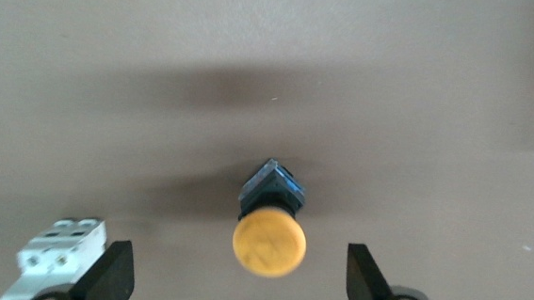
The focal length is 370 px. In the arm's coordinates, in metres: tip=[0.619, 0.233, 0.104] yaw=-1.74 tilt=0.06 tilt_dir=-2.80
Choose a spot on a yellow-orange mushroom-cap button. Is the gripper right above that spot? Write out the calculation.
Yellow-orange mushroom-cap button: at (268, 239)
Spot straight below the gripper: (245, 226)
Gap right in the image ≈ 0.012 m
Gap up in the image ≈ -0.006 m
Image right, in the arm's axes = (cos(yaw), sin(yaw)) = (cos(-1.74), sin(-1.74)) = (-0.168, -0.986)
Image up, in the arm's axes = (-sin(yaw), cos(yaw)) = (0.986, -0.168)
Move = gap right × image right + gap up × image up = 0.012 × (-0.168, -0.986) + (-0.006) × (0.986, -0.168) = (-0.008, -0.011) m
New position = tip + move = (0.619, 0.233) + (-0.008, -0.011) = (0.611, 0.222) m
Distance to move = √((-0.008)² + (-0.011)²) = 0.014 m
Lined up (within 0.02 m)? 0.014 < 0.02, so yes
